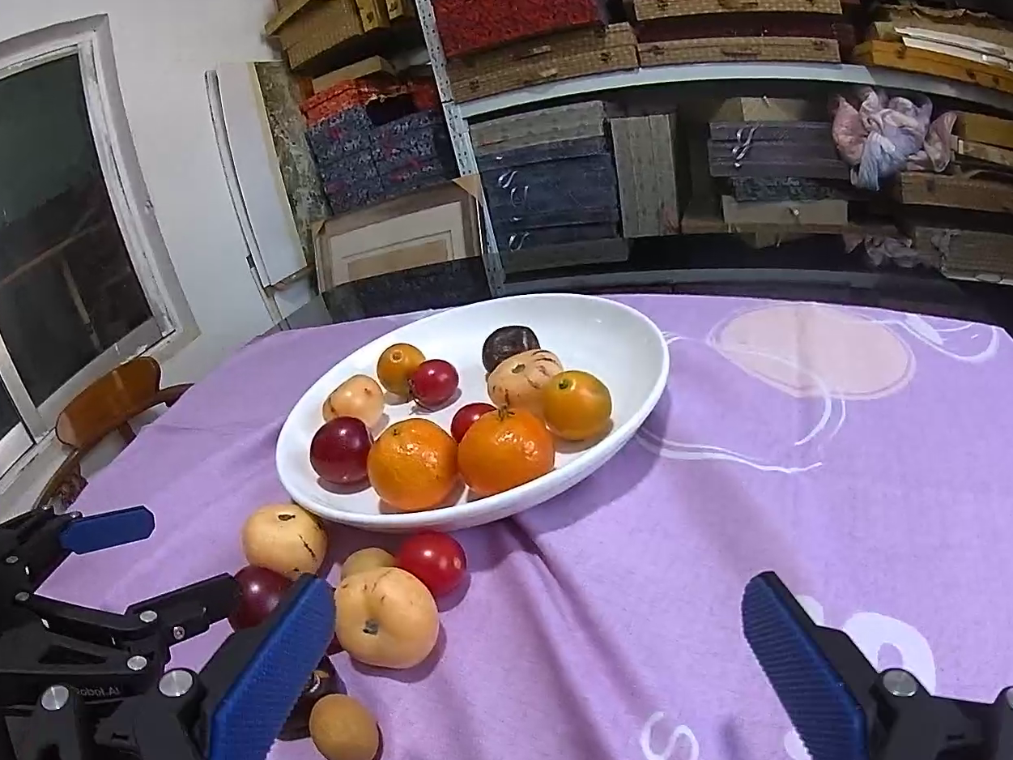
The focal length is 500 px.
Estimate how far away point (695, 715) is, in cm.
14.5
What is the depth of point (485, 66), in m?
1.088
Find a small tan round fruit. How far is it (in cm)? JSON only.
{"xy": [344, 730], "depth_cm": 14.3}
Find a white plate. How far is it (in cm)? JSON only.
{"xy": [596, 335], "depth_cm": 35.3}
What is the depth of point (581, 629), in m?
0.183
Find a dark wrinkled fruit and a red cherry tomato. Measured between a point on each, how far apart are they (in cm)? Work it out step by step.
Dark wrinkled fruit: at (515, 335), depth ~ 34.9 cm
Red cherry tomato: at (430, 555), depth ~ 20.4 cm
Offset in the image plane ~ 12.7 cm
Depth offset = 34.9 - 20.4 = 14.5 cm
Total distance = sqrt(offset in the image plane**2 + depth offset**2) = sqrt(12.7**2 + 14.5**2) = 19.3 cm
